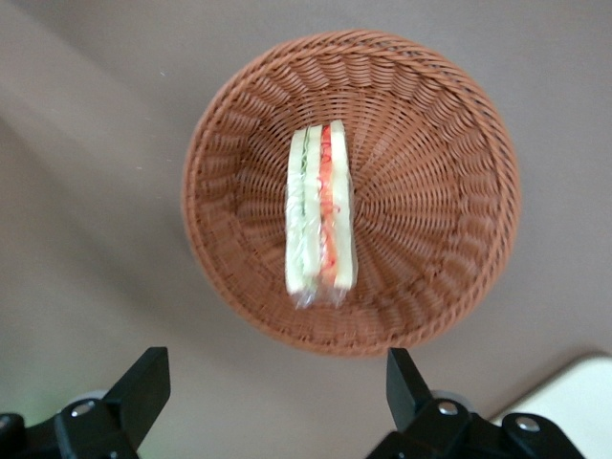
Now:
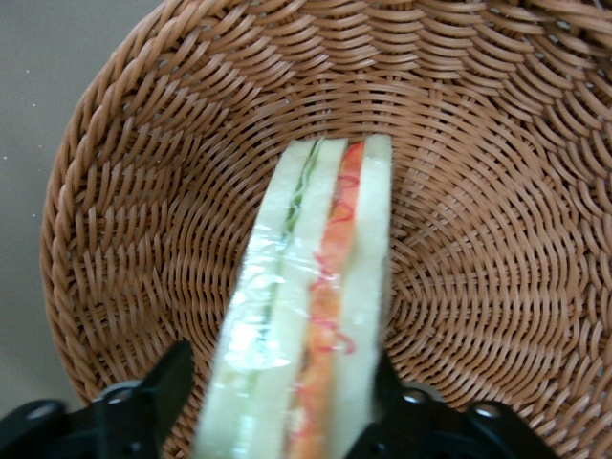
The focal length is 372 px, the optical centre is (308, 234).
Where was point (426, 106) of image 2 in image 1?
[358, 101]
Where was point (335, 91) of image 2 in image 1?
[312, 101]
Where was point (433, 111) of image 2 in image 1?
[362, 103]
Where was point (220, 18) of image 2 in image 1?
[255, 83]
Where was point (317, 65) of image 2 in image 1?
[301, 90]
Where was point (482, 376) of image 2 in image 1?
[416, 237]
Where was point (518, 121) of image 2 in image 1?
[405, 100]
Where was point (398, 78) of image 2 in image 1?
[342, 89]
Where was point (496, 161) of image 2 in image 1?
[397, 122]
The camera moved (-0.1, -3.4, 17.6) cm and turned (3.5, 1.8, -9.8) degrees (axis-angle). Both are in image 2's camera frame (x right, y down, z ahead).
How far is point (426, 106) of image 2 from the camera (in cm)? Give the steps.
In image 1: (358, 101)
Lens distortion: small
Without the rotation = (358, 101) rotated by (-3.5, -1.8, 9.8) degrees = (365, 136)
Disparity in x = 365 - 426 = -61 px
Pixels from centre = 365 - 308 = 57 px
Depth = (focal length * move right - pixels from centre * move ahead) / disparity = (372 * (-0.1) - 57 * 17.6) / (-61) = (-37.2 - 1003.2) / (-61) = -1040.4 / (-61) = 17.1 cm
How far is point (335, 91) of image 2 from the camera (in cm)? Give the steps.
In image 1: (312, 101)
Lens distortion: small
Without the rotation = (312, 101) rotated by (-3.5, -1.8, 9.8) degrees = (321, 128)
Disparity in y = 128 - 91 = 37 px
Pixels from centre = 128 - 234 = -106 px
Depth = (focal length * move down - pixels from centre * move ahead) / disparity = (372 * (-3.4) - (-106) * 17.6) / 37 = (-1264.8 - (-1865.6)) / 37 = 600.8 / 37 = 16.2 cm
